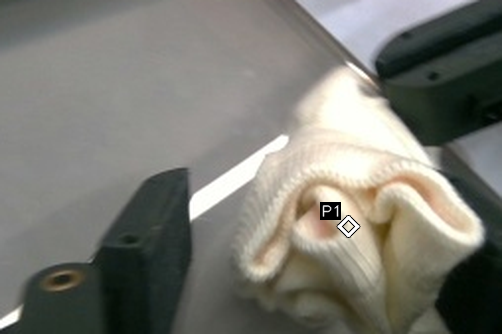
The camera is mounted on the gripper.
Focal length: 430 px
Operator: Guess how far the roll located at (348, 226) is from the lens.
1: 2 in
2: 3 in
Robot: 2: 3 in
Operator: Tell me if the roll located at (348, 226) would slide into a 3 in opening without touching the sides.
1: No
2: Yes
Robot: 2: Yes
